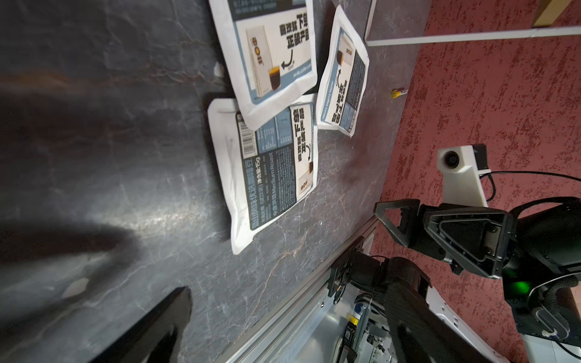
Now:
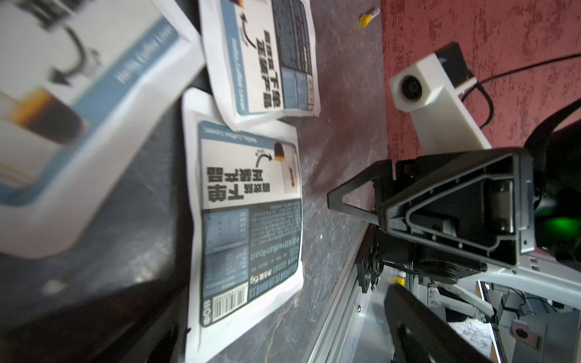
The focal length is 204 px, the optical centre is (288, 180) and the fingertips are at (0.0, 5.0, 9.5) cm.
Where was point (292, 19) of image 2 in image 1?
[358, 75]
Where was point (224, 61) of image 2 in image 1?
[325, 90]
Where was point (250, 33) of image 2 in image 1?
[339, 80]
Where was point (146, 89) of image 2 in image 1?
[295, 84]
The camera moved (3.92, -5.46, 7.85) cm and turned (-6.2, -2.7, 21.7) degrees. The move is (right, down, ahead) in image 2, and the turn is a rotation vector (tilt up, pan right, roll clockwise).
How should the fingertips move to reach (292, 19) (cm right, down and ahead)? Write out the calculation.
Same point in image 1: (358, 75)
Lens distortion: small, but non-square pixels can throw off triangulation
Depth by eye ~ 14.8 cm
Right of the camera ~ 0.3 cm
Down from the camera ~ -10.9 cm
From the fingertips = (right, down, depth) - fingertips = (0.3, -10.9, 14.8) - (0.0, 5.0, 9.5) = (0.3, -15.9, 5.3) cm
Between the fingers? no
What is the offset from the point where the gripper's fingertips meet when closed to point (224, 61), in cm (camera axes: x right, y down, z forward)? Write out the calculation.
Same point in image 1: (325, 90)
Lens distortion: small
With the camera's turn undone = (325, 90) rotated by (6.2, 2.7, -21.7) degrees = (295, 52)
Parallax in x = 295 - 224 = 71 px
Pixels from centre = 295 - 288 = 7 px
Depth = (focal length * move right - pixels from centre * move ahead) / parallax = (204 * 3.92 - 7 * 7.85) / 71 = (799.68 - 54.95) / 71 = 744.73 / 71 = 10.5 cm
Right of the camera ~ -3.3 cm
Down from the camera ~ -5.7 cm
From the fingertips = (right, down, depth) - fingertips = (-3.3, -5.7, 10.5) - (0.0, 5.0, 9.5) = (-3.3, -10.7, 1.0) cm
Between the fingers? no
